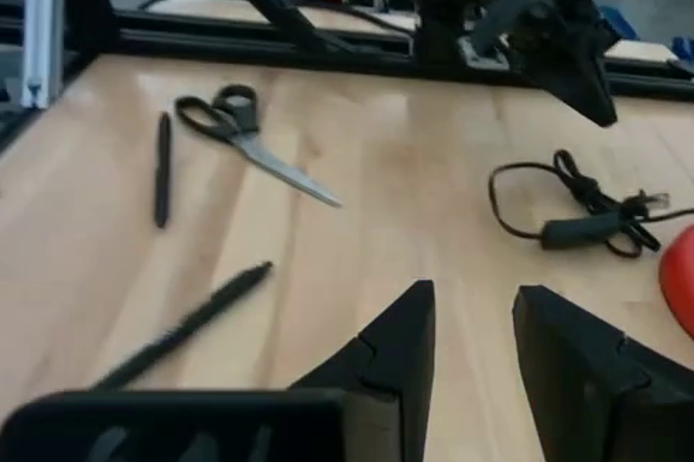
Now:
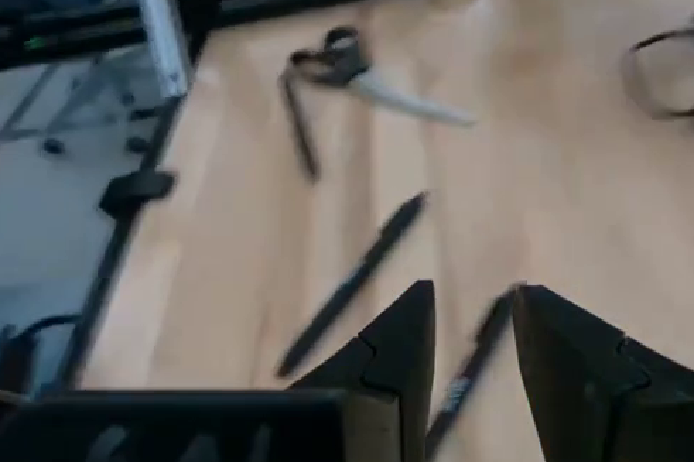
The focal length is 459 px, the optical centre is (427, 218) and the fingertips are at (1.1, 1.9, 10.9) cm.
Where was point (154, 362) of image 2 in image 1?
out of view
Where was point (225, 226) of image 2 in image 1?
[35, 258]
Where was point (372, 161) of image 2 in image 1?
[229, 221]
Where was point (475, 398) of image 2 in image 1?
out of view
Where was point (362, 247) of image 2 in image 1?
[186, 309]
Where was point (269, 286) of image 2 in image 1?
[61, 335]
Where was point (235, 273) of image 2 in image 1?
[25, 313]
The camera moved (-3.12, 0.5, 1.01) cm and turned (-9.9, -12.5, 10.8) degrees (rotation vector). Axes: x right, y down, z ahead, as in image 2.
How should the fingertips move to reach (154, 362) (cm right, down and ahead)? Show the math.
Match in image 1: out of view, so can't triangulate
Estimated depth ≈ 27.0 cm
Right of the camera ≈ -16.3 cm
Down from the camera ≈ 8.6 cm
Offset = (right, down, depth) - fingertips = (-16.3, 8.6, 27.0) - (1.1, 1.9, 10.9) = (-17.4, 6.7, 16.1) cm
Would the fingertips close on that exact spot? no
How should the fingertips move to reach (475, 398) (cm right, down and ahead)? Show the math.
Match in image 1: out of view, so can't triangulate
Estimated depth ≈ 23.2 cm
Right of the camera = (x - centre x) * depth / focal length = (475 - 427) * 23.2 / 459 = 2.4 cm
Down from the camera = (y - centre y) * depth / focal length = (398 - 218) * 23.2 / 459 = 9.1 cm
Offset = (right, down, depth) - fingertips = (2.4, 9.1, 23.2) - (1.1, 1.9, 10.9) = (1.3, 7.2, 12.3) cm
Would the fingertips close on that exact spot? no
